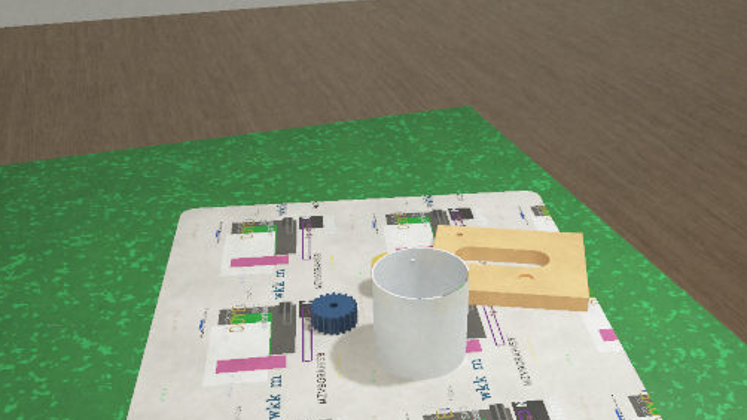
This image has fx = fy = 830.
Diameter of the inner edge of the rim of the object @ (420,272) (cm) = 7.3
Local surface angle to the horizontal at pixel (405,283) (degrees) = 90
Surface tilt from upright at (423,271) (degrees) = 0
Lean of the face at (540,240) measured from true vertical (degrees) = 90
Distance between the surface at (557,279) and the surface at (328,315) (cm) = 20.7
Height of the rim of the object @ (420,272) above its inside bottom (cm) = 7.3
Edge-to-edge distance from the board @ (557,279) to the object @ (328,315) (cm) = 6.3
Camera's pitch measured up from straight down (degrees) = 62
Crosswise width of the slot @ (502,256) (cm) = 3.1
